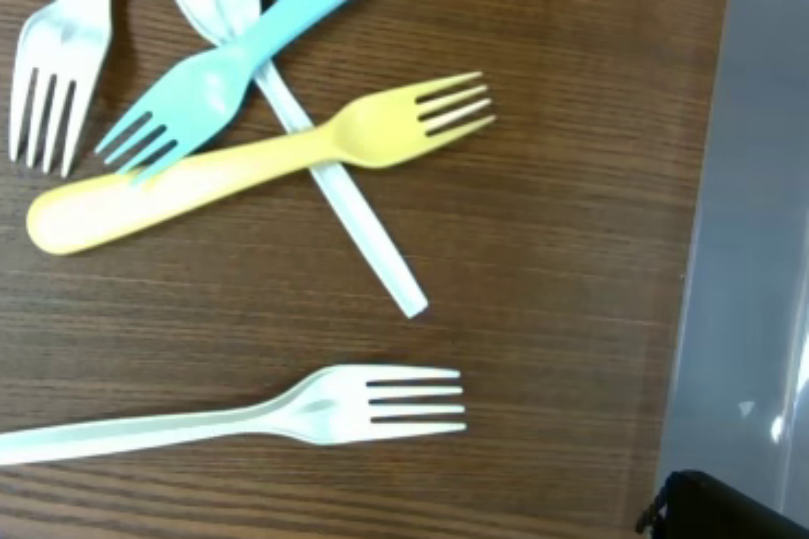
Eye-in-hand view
The arm nudges the yellow fork at x=376, y=134 directly toward the pale blue utensil at x=186, y=110. In which image direction does the yellow fork at x=376, y=134 move, right or left?
A. right
B. left
B
To correct an aim that landed on the white fork at x=325, y=413 when the pale blue utensil at x=186, y=110 was the target, which way in the image should it move, left or right?
A. right
B. left
B
In a Cartesian frame with y pointing up over the image, would subtracting the y of the white fork at x=325, y=413 from the y of the pale blue utensil at x=186, y=110 give a positive or negative number?
A. positive
B. negative
A
Which has less clearance from the photo's bottom edge, the pale blue utensil at x=186, y=110 or the white fork at x=325, y=413?
A. the white fork
B. the pale blue utensil
A
